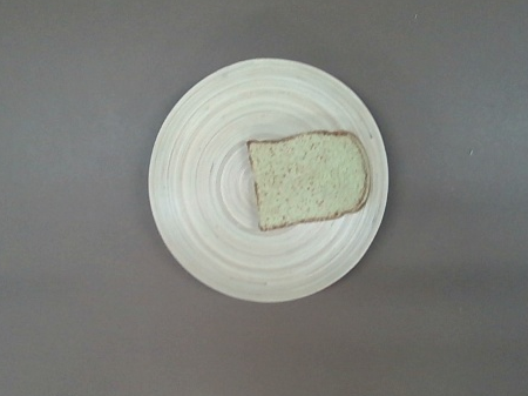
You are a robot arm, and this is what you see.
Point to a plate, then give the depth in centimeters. <202, 202>, 60.5 cm
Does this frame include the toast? Yes.
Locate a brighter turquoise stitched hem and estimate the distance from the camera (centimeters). Not in this picture.
